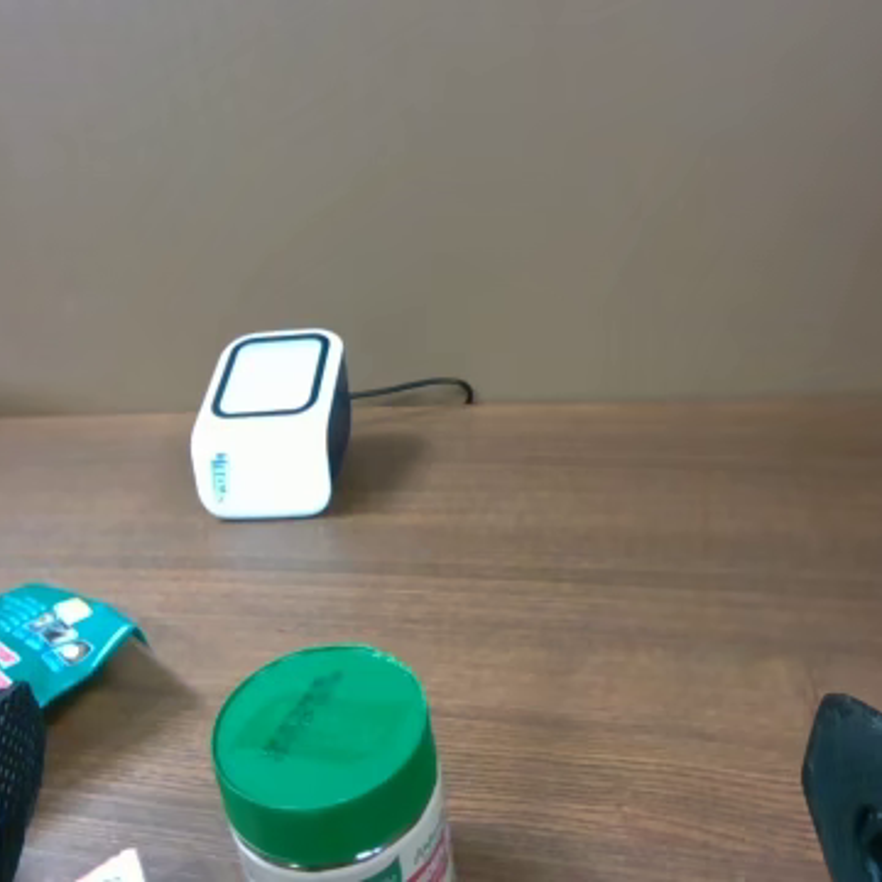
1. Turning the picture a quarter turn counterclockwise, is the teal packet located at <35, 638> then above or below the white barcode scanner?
Below.
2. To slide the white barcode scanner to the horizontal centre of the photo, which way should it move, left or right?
Right.
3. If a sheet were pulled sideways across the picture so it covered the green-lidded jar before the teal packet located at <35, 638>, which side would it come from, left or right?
Right.
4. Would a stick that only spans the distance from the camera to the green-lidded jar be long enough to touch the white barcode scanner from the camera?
No.
